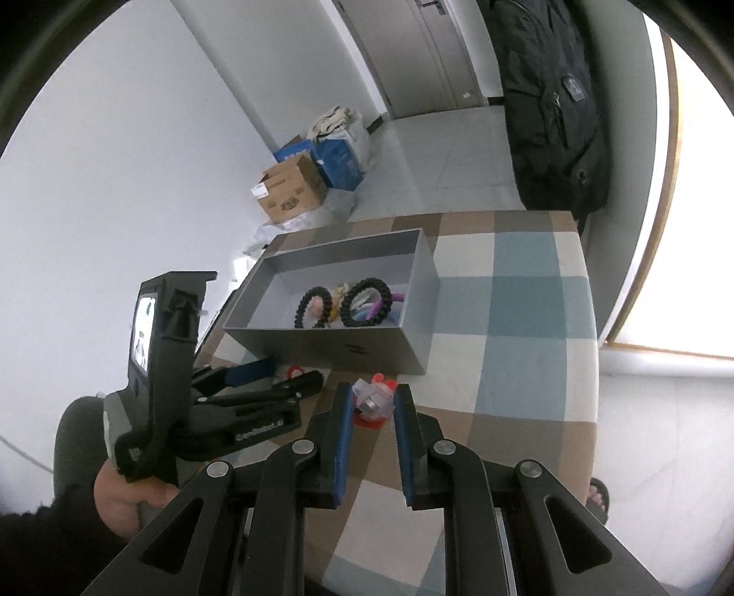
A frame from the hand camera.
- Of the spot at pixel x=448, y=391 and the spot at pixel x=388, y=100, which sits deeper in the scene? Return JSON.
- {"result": "spot at pixel x=388, y=100"}
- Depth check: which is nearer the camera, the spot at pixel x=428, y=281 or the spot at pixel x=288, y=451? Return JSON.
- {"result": "spot at pixel x=288, y=451"}
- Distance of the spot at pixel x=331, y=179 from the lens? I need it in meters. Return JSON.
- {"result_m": 1.234}
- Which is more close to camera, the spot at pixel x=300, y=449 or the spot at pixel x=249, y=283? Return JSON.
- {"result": "spot at pixel x=300, y=449"}
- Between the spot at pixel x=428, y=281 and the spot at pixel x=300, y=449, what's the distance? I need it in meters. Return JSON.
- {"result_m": 0.173}
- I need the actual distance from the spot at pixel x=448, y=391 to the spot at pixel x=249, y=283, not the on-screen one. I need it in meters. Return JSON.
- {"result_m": 0.218}
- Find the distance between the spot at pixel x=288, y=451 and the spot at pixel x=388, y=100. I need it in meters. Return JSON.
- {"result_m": 2.693}
